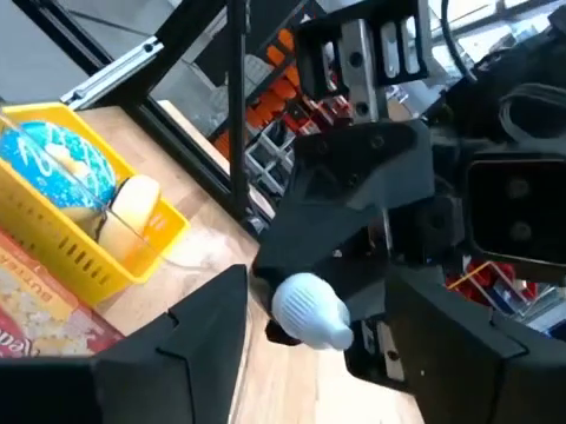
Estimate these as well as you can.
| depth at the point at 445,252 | 172mm |
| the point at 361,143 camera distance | 151mm |
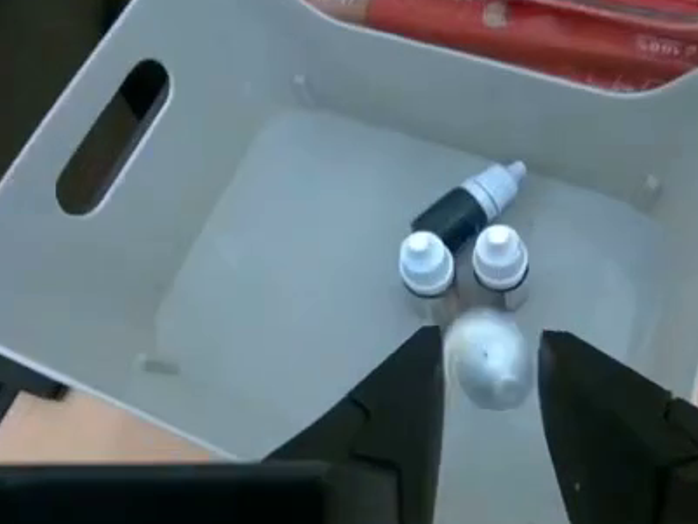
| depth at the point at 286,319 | 218mm |
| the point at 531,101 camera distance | 178mm |
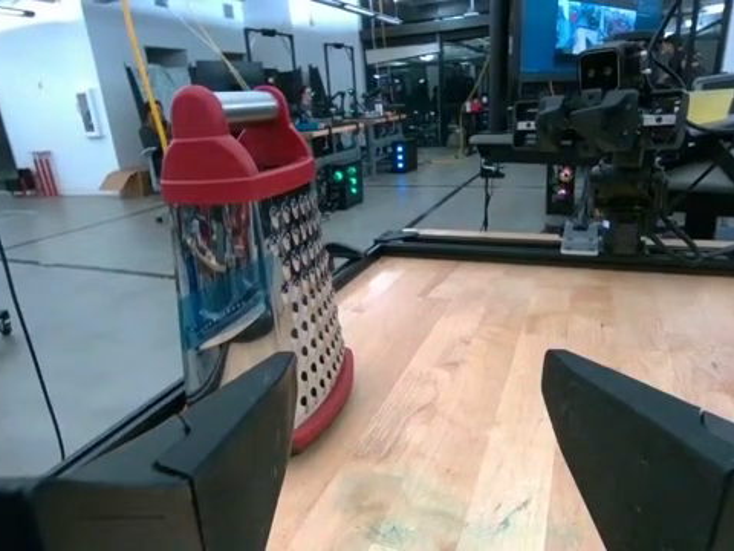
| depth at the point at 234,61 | 5516mm |
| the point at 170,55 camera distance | 5339mm |
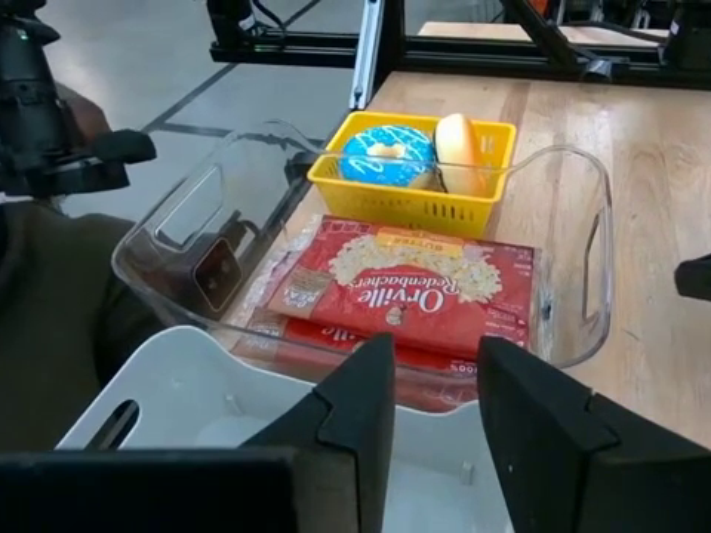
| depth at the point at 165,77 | 2758mm |
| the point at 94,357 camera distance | 618mm |
